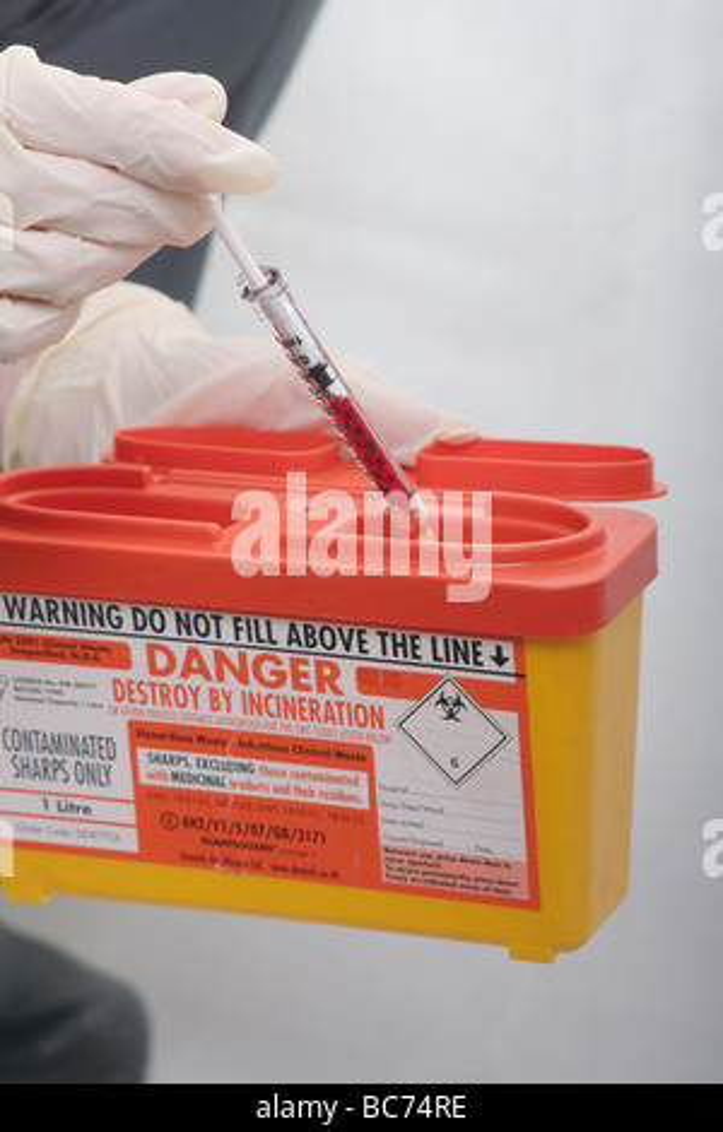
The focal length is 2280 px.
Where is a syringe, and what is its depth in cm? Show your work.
Position in the image: (316, 369)
Opposite edges: (203, 198), (418, 523)
Span in pixels = √((418 - 203)² + (523 - 198)²) = 390 px
Actual span ≈ 10.5 cm
Depth = focal length · actual span / span in pixels = 2280 · 10.5 / 390 = 61.4 cm
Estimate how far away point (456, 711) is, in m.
0.583
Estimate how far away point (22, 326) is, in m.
0.599
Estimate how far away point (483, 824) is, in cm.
59.1
